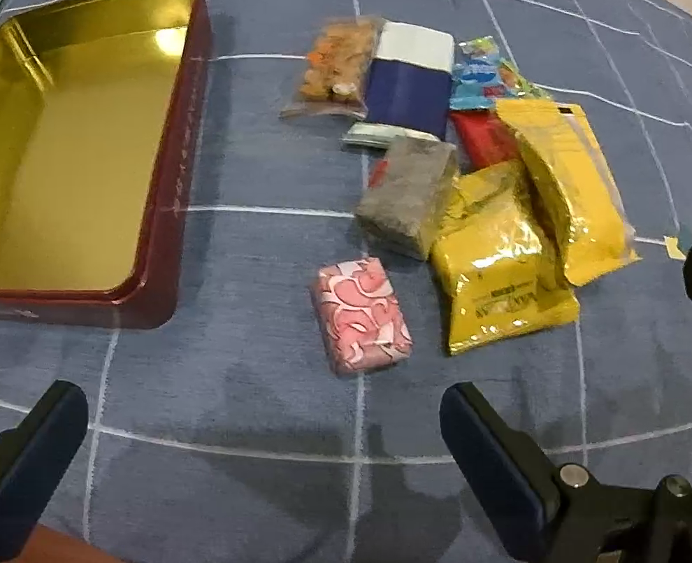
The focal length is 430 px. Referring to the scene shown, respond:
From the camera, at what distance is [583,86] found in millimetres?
292

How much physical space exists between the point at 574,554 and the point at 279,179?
0.220m

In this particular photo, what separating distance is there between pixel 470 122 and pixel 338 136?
0.274 feet

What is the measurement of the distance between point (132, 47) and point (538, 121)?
0.286m

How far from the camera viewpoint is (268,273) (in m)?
0.213

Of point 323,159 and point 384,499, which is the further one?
point 323,159

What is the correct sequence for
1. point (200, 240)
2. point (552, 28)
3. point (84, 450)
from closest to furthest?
1. point (84, 450)
2. point (200, 240)
3. point (552, 28)

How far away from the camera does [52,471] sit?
7.2 cm

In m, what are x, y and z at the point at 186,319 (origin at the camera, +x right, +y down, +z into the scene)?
(-0.078, 0.019, 0.201)

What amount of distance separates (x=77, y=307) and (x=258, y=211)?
0.107 metres

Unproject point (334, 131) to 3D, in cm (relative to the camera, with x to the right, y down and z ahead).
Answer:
(-0.5, -9.0, 24.8)

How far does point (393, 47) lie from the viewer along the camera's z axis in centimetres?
25.9

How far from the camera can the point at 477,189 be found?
0.226m

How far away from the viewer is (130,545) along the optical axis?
156mm

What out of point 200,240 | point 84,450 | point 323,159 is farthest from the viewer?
point 323,159

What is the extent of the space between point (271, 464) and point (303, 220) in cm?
12.4

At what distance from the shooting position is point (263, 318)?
20.5 cm

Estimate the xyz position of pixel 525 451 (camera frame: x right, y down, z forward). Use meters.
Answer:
(0.040, 0.036, 0.083)

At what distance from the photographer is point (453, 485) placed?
184mm

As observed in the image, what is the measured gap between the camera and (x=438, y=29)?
29.3cm

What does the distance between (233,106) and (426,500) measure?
0.248 metres

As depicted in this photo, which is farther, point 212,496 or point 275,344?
point 275,344

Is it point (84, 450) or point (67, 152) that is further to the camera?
point (67, 152)
